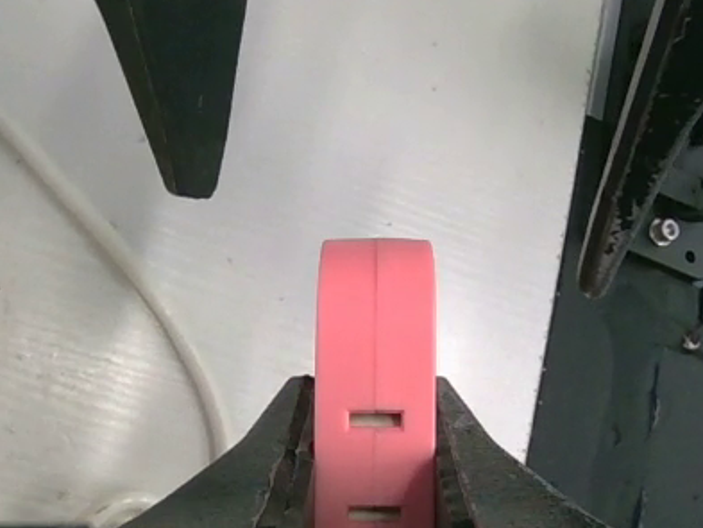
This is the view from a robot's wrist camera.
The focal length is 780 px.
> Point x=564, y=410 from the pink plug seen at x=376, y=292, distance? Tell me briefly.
Point x=564, y=410 and the pink plug seen at x=376, y=292 sit about 9.9 inches from each other.
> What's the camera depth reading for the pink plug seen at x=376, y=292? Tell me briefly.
The pink plug seen at x=376, y=292 is at a depth of 4.5 inches.
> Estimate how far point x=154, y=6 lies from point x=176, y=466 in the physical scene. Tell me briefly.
In the real scene, point x=176, y=466 and point x=154, y=6 are separated by 7.0 inches, point to point.
